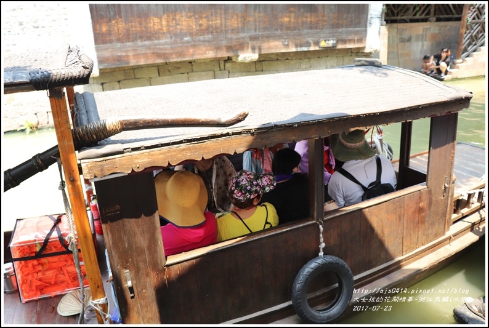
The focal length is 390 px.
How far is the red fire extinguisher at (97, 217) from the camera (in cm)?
387.5
